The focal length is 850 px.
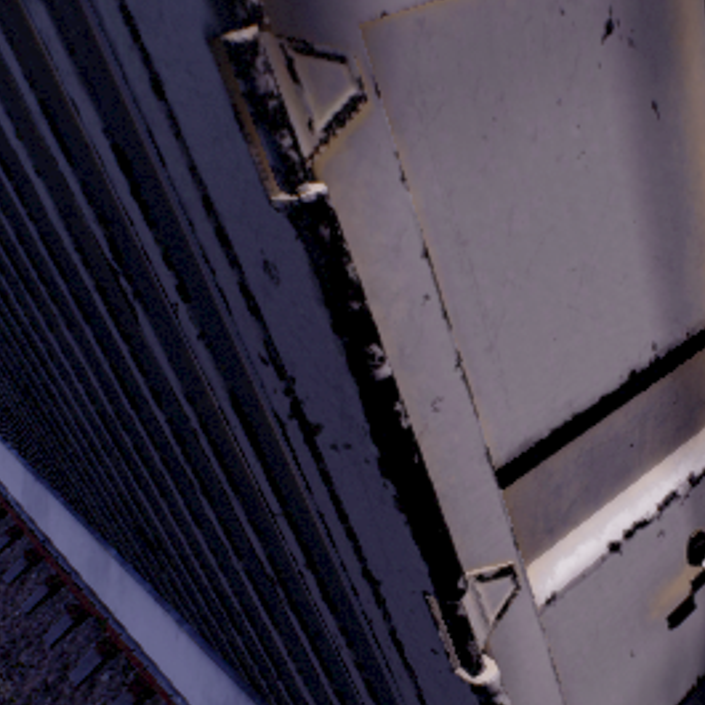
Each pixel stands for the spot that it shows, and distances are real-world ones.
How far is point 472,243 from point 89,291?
1260mm

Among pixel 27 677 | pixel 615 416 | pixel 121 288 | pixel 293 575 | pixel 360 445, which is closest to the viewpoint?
pixel 360 445

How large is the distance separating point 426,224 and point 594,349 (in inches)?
14.0

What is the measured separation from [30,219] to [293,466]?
3.34ft

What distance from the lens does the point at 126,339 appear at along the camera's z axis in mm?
2101

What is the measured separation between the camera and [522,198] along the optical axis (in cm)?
114

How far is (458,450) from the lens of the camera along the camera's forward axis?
44.6 inches

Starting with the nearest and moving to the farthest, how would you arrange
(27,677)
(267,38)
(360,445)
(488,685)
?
1. (267,38)
2. (360,445)
3. (488,685)
4. (27,677)

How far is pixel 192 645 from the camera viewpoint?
378 centimetres

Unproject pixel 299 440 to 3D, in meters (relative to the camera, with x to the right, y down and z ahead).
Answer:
(-0.08, 0.15, 1.43)

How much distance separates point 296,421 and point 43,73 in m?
0.76

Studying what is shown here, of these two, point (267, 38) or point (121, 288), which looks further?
point (121, 288)

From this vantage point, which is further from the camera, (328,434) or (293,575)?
(293,575)

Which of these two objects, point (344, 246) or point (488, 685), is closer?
point (344, 246)

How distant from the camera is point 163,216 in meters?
1.51

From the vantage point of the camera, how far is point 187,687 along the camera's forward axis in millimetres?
3768

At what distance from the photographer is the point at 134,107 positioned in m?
1.41

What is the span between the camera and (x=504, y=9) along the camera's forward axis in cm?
109

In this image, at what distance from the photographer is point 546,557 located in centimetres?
130

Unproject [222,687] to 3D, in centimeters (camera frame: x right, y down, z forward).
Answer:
(-51, 138, 349)

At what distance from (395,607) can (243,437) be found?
0.54 m

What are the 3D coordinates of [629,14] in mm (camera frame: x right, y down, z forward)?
(387, -458, 1189)

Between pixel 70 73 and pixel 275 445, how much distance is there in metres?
0.67
